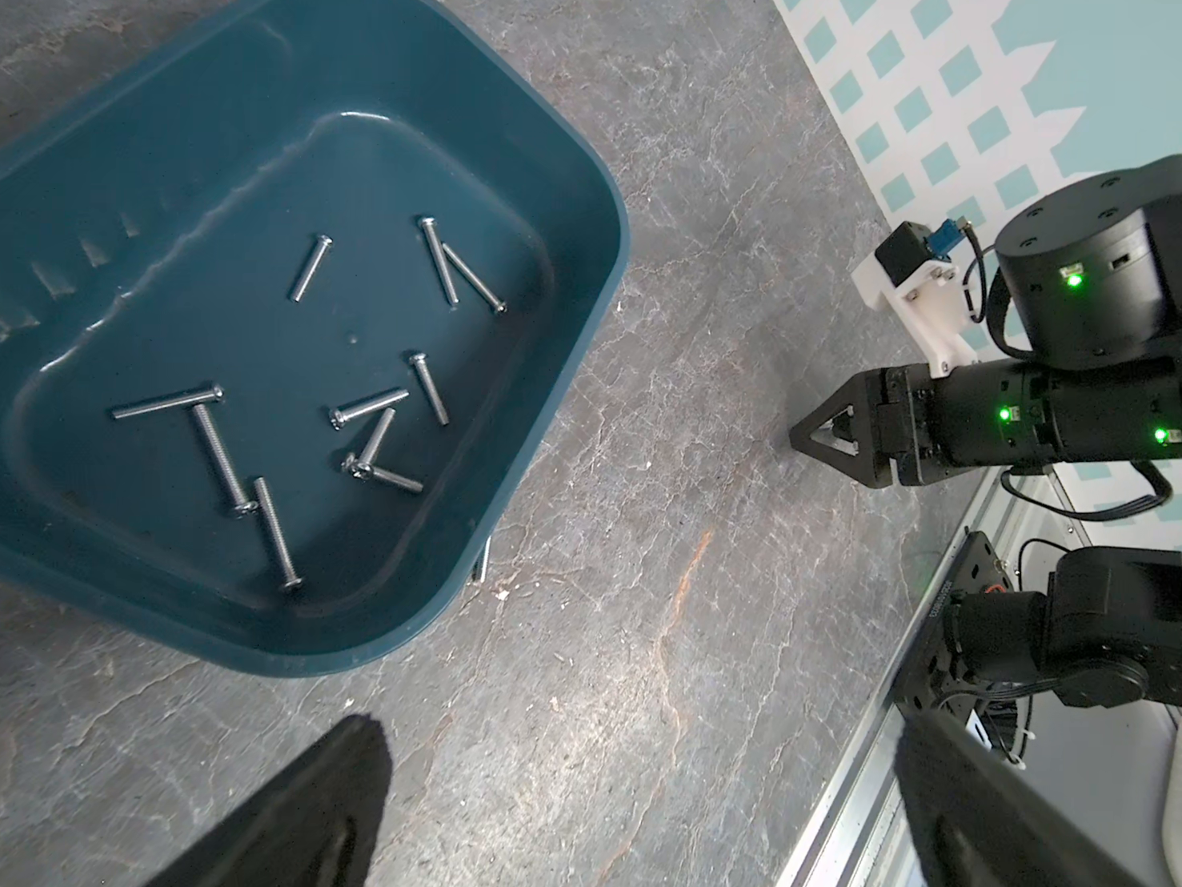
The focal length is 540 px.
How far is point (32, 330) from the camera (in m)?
0.176
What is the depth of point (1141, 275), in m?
0.208
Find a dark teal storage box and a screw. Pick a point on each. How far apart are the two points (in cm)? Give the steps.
Dark teal storage box: at (86, 283), depth ≈ 18.7 cm
Screw: at (262, 490), depth ≈ 20.7 cm
Difference in the image plane ≈ 8.4 cm
Depth difference = 20.7 - 18.7 = 2.0 cm
Total distance = sqrt(difference in the image plane^2 + depth difference^2) = sqrt(8.4^2 + 2.0^2) = 8.6 cm
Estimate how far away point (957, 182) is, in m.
0.570
